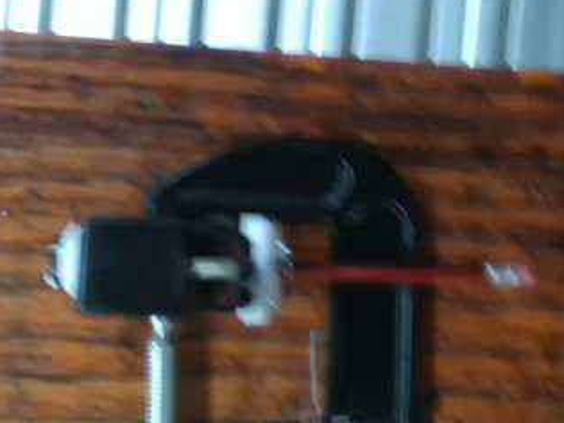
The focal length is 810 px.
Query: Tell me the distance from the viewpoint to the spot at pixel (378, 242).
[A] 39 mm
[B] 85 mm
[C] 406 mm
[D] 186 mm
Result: [C] 406 mm
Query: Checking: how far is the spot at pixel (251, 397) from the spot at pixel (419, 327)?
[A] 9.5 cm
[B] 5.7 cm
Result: [A] 9.5 cm
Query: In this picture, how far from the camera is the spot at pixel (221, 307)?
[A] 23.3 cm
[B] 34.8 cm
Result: [B] 34.8 cm
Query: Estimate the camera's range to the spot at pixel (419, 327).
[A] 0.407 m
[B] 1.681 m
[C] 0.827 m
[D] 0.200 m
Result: [A] 0.407 m
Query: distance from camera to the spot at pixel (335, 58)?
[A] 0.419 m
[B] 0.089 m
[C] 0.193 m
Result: [A] 0.419 m
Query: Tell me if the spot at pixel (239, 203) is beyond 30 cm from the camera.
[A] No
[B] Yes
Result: [B] Yes
